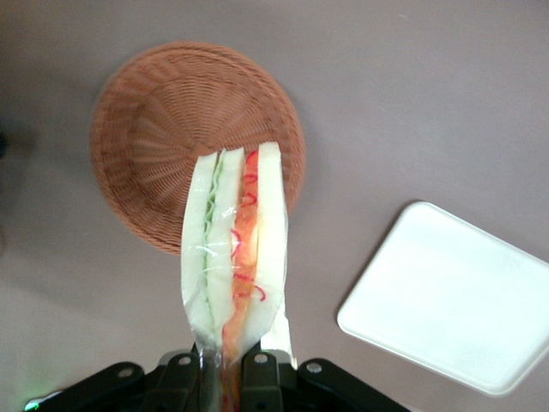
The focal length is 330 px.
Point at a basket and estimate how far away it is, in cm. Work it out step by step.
Pixel: (185, 100)
Opposite edges: (96, 177), (291, 102)
Span in pixels = √((291 - 96)² + (177 - 102)²) = 209 px
True span ≈ 29.1 cm
Depth = focal length × true span / span in pixels = 330 × 29.1 / 209 = 45.9 cm
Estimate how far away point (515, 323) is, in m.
0.588
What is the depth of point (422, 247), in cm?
54.5
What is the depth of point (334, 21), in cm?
44.9
